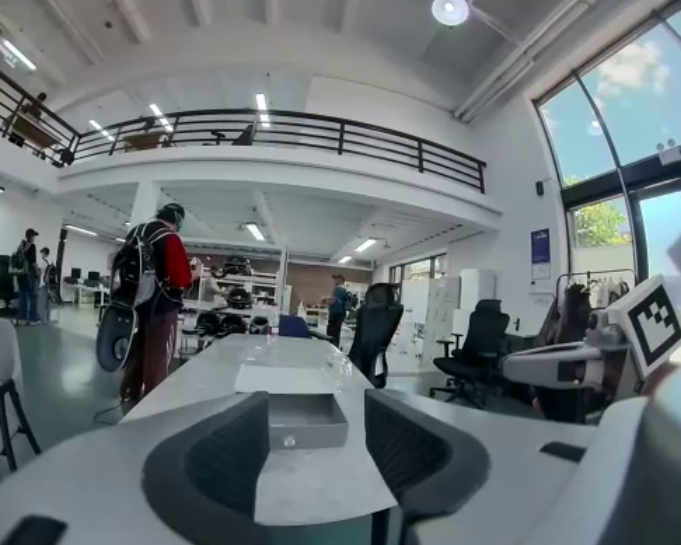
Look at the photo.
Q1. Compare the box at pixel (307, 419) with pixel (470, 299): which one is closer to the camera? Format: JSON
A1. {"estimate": "box at pixel (307, 419)"}

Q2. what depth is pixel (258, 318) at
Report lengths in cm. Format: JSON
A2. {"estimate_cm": 263.2}

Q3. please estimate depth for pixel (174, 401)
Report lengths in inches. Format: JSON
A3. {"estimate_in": 14.4}

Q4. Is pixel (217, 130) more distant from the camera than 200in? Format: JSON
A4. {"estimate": false}

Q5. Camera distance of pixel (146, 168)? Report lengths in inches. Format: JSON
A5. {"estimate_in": 83.3}

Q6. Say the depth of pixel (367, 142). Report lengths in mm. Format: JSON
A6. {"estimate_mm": 2958}

